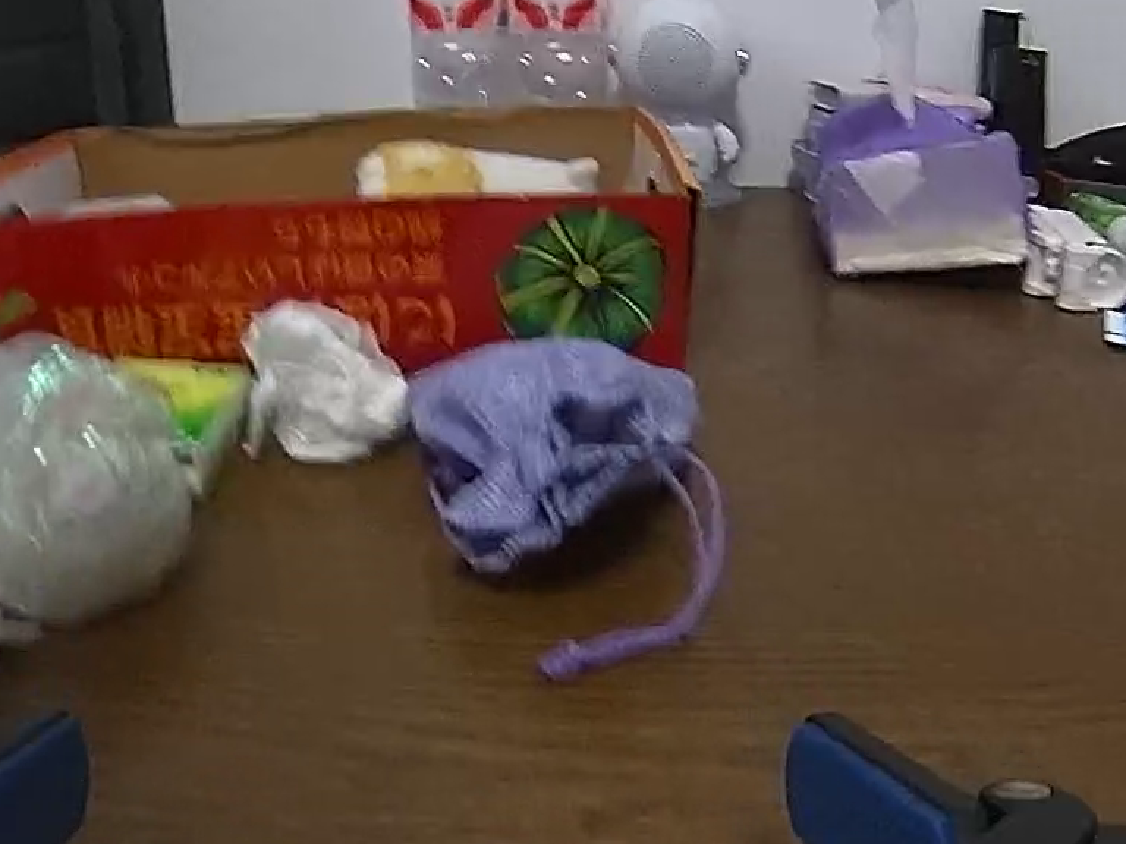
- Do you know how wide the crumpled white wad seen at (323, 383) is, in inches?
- 1.9 inches
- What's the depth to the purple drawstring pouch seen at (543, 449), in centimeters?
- 25.5 centimeters
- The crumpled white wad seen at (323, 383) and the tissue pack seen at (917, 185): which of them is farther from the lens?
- the tissue pack
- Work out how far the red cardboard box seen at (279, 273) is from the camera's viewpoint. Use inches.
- 15.0 inches
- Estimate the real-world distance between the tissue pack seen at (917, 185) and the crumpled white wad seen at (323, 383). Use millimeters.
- 308 millimeters
